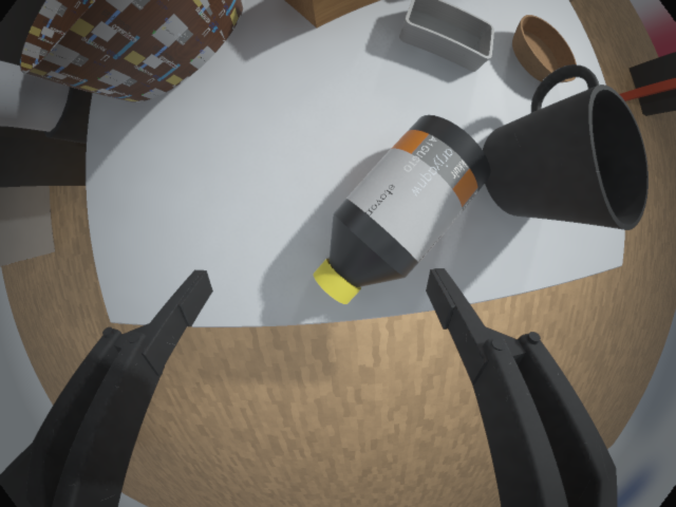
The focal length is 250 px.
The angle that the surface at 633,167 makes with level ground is 90°.
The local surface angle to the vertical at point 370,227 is 69°.
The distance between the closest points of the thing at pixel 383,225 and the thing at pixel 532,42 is 14.8cm.
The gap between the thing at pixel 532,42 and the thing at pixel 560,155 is 3.5cm.
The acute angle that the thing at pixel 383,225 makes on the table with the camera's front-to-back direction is 38°.
